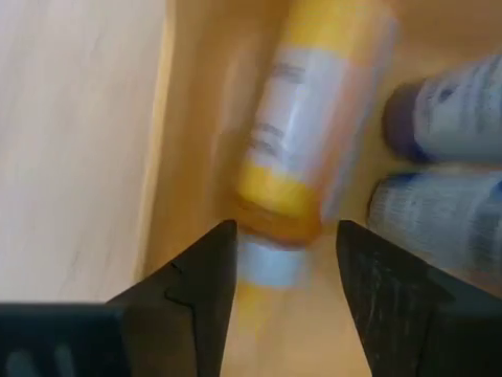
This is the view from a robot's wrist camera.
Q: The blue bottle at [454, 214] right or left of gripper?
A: right
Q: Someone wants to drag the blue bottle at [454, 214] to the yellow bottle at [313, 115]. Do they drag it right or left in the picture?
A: left
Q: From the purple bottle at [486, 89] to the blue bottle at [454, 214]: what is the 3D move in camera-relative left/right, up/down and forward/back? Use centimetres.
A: 0.6 cm left, 3.3 cm down, 0.5 cm forward
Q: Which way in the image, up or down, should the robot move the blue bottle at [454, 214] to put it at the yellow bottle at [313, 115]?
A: up
